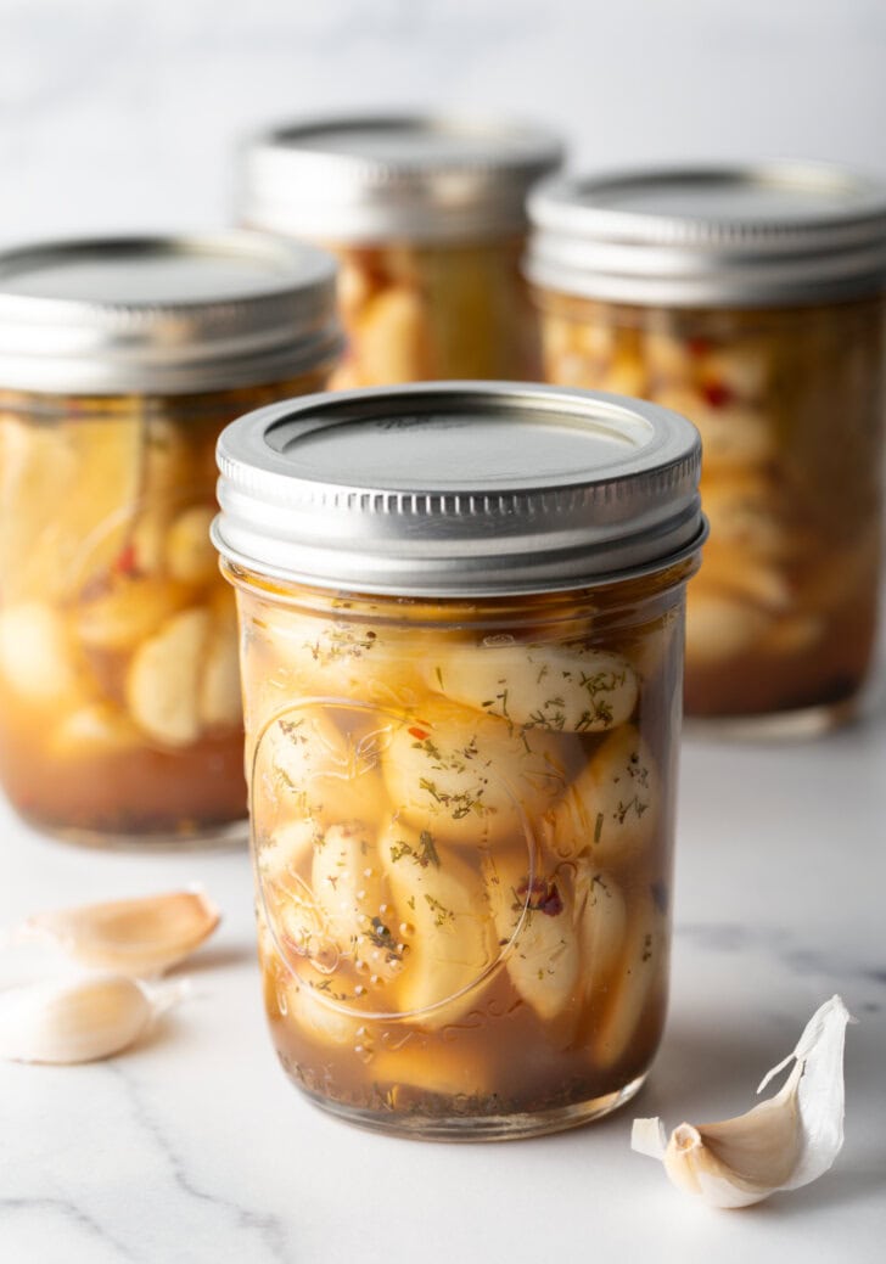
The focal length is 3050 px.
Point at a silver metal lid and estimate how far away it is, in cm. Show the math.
Pixel: (456, 488)
Opposite edges: (222, 492), (695, 488)
Size in the image = sqrt((695 - 222)^2 + (492 - 488)^2) = 473 px
Physical size ≈ 7.0 cm
Depth = focal length * physical size / size in the image = 3050 * 7.0 / 473 = 45.1 cm
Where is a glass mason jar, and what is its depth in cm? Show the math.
Pixel: (463, 742)
Opposite edges: (458, 388), (467, 1136)
Size in the image = sqrt((467 - 458)^2 + (1136 - 388)^2) = 748 px
Physical size ≈ 11.2 cm
Depth = focal length * physical size / size in the image = 3050 * 11.2 / 748 = 45.7 cm
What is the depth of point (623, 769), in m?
0.46
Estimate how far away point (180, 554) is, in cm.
56.2
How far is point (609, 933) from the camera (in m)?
0.46
